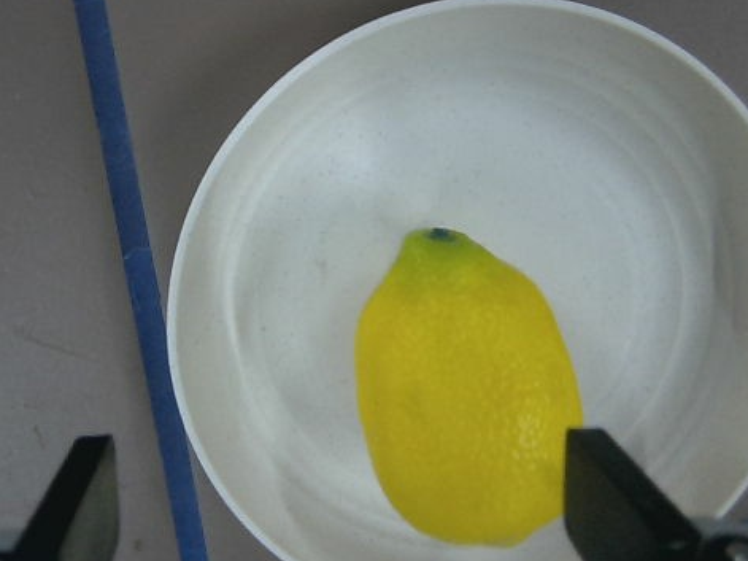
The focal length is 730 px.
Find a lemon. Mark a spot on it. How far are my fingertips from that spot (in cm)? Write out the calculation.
Where the fingertips would meet: at (337, 454), depth: about 16.0 cm
Lemon: at (466, 385), depth: about 18.7 cm
Ahead = object depth - fingertip depth = 18.7 - 16.0 = 2.7 cm
Right of the fingertips: about 3.5 cm
Down from the fingertips: about -0.7 cm
Total distance = sqrt(ahead^2 + right^2 + down^2) = sqrt(2.7^2 + 3.5^2 + (-0.7)^2) = 4.5 cm
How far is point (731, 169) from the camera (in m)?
0.23
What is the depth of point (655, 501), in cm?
11.7
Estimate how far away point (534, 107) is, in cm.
23.6
